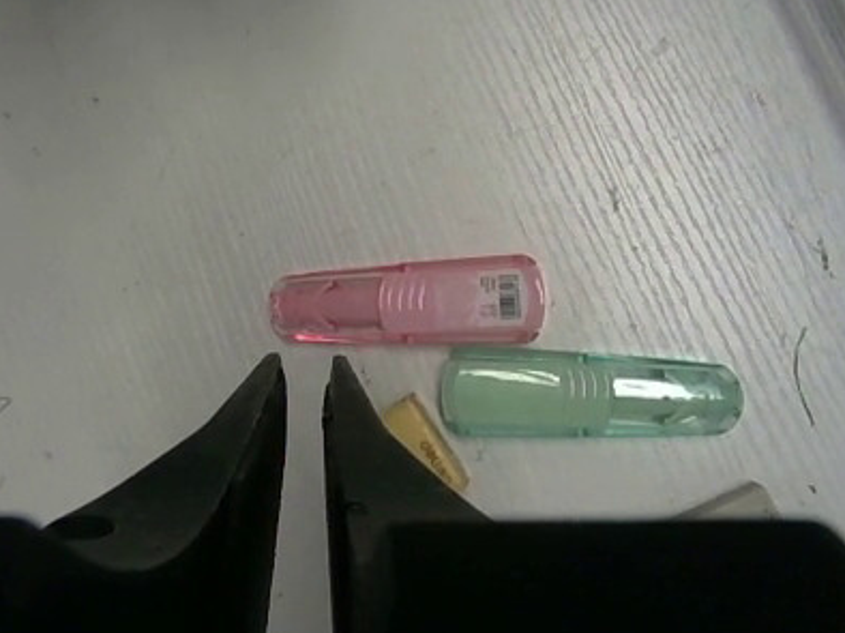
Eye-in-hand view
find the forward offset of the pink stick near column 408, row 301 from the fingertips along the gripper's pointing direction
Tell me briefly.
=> 7.5 centimeters.
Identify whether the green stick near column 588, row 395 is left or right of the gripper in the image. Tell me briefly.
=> My answer: right.
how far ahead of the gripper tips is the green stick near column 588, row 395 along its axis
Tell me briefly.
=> 4.6 centimeters ahead.
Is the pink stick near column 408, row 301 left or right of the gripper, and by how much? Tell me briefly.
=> I'd say 2.7 centimeters to the right.
